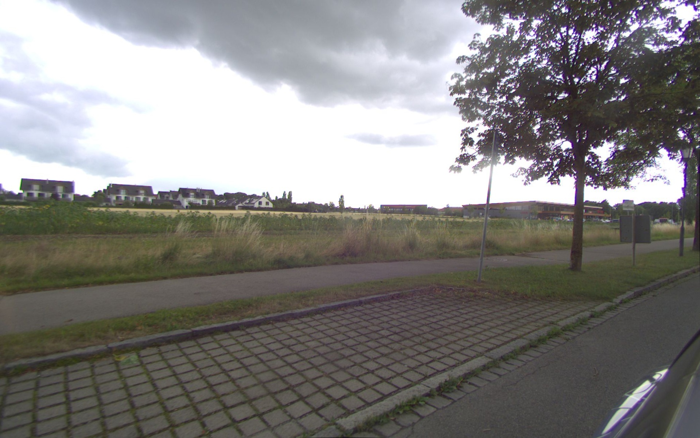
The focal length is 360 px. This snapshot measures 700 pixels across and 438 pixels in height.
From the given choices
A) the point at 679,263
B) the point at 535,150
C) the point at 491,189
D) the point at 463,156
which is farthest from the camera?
the point at 679,263

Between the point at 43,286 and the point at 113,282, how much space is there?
961mm

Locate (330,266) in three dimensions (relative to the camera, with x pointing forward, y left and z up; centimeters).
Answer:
(877, 35, -120)

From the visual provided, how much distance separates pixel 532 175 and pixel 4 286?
39.4 feet

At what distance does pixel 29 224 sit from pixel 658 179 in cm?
3150

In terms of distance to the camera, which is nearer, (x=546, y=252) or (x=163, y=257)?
(x=163, y=257)

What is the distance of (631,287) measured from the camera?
704 centimetres

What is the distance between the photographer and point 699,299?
6.62 meters

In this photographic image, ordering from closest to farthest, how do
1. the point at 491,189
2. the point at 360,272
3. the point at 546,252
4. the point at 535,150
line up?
the point at 491,189
the point at 360,272
the point at 535,150
the point at 546,252

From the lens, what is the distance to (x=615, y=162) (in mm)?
17878

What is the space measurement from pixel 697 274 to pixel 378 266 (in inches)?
329

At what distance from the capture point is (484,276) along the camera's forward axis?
7.63 meters

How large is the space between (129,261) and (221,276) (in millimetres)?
2106

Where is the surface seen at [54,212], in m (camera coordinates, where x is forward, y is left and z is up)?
(20.36, 16.37, 0.09)

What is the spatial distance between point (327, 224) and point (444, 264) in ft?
72.9

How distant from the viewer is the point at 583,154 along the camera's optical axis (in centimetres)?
1012

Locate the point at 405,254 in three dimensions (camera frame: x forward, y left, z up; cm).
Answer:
(1127, -189, -117)

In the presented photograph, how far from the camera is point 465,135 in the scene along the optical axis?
976 cm

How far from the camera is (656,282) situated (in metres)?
7.73

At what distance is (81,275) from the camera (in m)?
6.76

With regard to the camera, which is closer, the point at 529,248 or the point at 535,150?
the point at 535,150

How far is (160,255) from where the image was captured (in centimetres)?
798

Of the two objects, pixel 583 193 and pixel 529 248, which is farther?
pixel 529 248
